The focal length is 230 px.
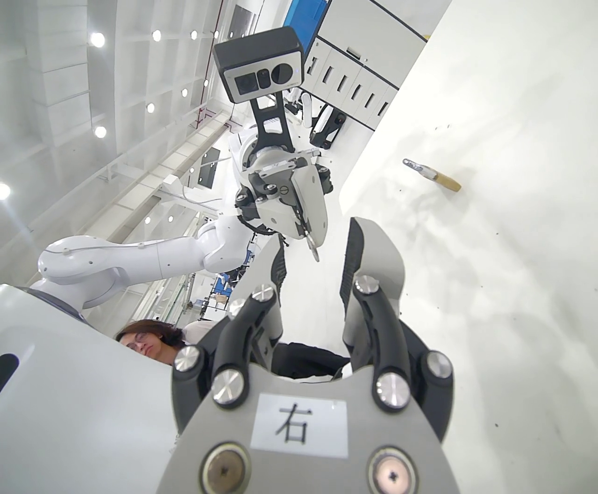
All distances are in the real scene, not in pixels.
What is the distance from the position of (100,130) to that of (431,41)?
4.50m

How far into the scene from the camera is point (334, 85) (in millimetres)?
1713

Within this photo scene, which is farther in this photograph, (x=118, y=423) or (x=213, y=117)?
(x=213, y=117)

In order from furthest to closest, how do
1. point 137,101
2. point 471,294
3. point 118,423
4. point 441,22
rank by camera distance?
point 137,101 → point 441,22 → point 118,423 → point 471,294

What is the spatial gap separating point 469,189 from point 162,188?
5.36 meters

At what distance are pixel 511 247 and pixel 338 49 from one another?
1.88 meters

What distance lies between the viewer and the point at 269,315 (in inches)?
3.28

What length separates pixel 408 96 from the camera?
1.333 feet

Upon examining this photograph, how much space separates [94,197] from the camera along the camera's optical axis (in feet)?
11.57

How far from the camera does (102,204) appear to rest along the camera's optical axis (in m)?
3.76

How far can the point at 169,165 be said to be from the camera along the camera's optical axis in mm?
4803

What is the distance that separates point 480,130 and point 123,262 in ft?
1.93

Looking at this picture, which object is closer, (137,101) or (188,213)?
(137,101)

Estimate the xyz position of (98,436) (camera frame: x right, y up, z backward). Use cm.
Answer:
(-25.7, -24.8, -24.0)

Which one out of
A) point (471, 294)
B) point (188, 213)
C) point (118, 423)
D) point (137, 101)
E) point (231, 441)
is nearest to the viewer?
point (231, 441)

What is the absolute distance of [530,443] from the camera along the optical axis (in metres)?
0.12

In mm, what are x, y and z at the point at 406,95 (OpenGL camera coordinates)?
(189, 261, -414)

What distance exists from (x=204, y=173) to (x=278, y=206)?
5.90 m

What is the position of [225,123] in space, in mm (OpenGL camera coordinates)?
(-2045, 2874, -5672)

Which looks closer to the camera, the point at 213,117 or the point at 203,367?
the point at 203,367

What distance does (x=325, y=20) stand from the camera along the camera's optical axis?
4.634 feet

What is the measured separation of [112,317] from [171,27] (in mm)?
5440

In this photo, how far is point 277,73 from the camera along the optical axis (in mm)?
172
